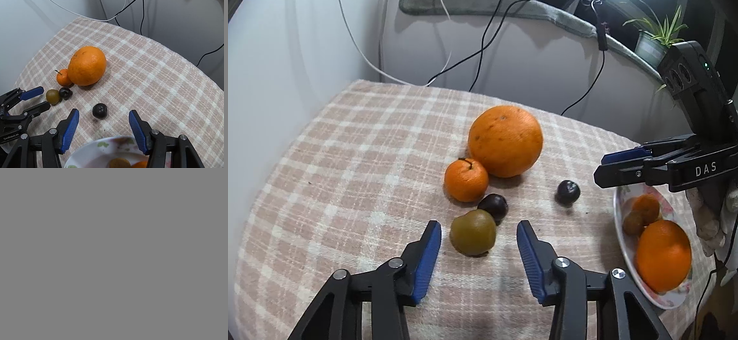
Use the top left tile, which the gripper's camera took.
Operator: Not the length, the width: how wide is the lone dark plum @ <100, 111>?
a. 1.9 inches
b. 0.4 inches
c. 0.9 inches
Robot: c
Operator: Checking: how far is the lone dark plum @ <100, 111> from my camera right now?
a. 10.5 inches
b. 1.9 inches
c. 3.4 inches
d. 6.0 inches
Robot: d
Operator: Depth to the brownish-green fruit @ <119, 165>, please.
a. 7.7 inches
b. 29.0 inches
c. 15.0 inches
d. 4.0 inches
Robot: d
